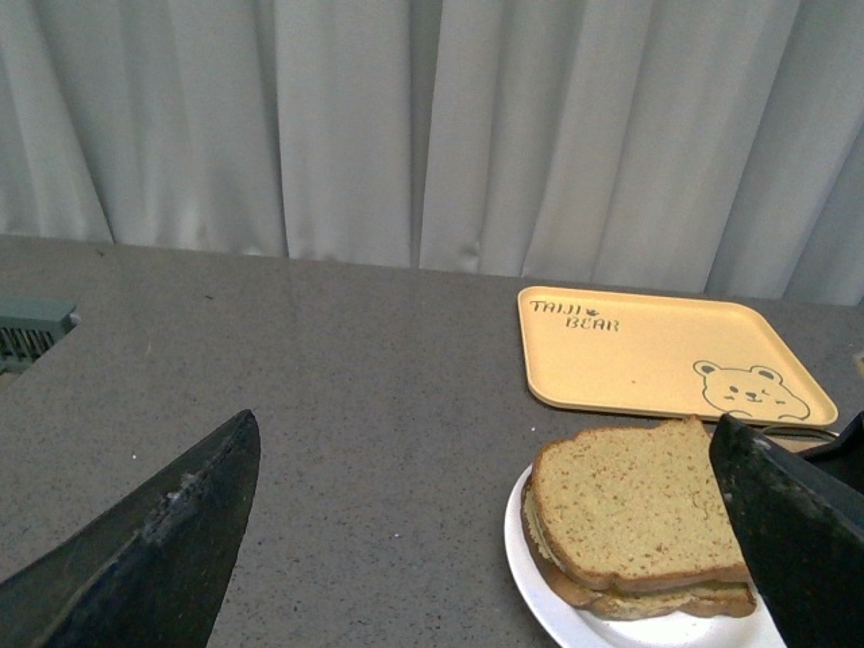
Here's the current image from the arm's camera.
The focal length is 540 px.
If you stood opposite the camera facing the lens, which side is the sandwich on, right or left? left
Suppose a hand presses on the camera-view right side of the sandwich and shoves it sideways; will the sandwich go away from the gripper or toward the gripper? toward the gripper
